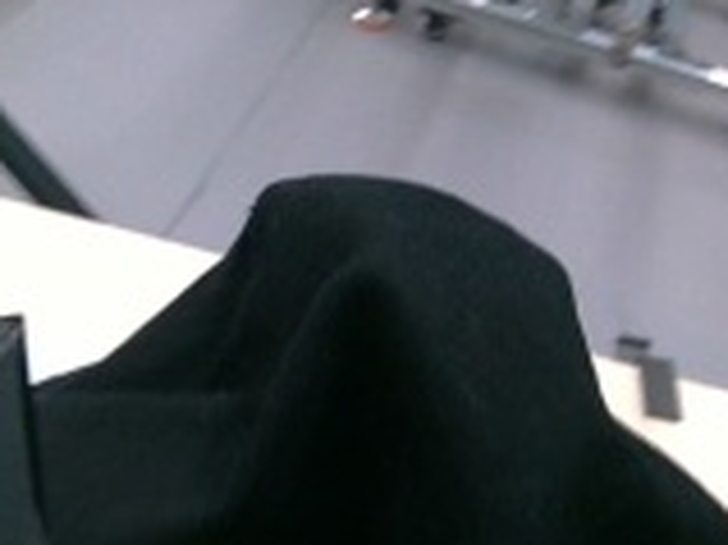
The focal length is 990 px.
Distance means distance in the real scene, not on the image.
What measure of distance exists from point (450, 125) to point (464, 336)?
168.3cm

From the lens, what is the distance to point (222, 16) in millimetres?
1895

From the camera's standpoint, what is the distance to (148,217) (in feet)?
4.772

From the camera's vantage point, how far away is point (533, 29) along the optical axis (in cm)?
192.1

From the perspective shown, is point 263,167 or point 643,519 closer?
point 643,519

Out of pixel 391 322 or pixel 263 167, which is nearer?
pixel 391 322

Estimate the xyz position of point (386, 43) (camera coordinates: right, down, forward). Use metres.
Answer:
(0.044, -0.438, 1.926)

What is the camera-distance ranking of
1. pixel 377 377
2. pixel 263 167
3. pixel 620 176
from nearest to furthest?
pixel 377 377 < pixel 263 167 < pixel 620 176

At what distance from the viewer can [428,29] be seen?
199.4cm

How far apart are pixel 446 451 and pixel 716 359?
56.61 inches

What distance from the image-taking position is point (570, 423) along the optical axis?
4.25 inches

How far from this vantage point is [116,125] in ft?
5.241

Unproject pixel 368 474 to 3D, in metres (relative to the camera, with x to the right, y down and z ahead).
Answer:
(0.000, 0.022, 0.108)

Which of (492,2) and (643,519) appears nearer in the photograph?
(643,519)

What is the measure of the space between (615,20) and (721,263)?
2.022 feet

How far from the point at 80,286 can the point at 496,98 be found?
143.3 centimetres

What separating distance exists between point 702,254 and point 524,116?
419 millimetres

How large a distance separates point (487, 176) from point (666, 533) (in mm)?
1570

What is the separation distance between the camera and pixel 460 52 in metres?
1.956

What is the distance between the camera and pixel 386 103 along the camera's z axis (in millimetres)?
1778

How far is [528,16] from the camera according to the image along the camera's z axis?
1.922 m

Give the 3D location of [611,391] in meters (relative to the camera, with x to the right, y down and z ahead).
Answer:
(0.135, 0.065, 0.542)

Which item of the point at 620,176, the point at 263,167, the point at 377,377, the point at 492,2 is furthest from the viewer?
the point at 492,2
